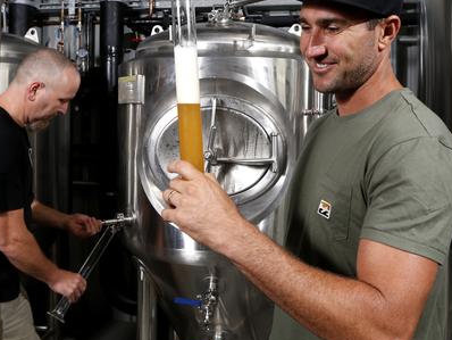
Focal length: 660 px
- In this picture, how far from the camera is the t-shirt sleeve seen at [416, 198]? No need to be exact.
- Estimated at 109 cm.
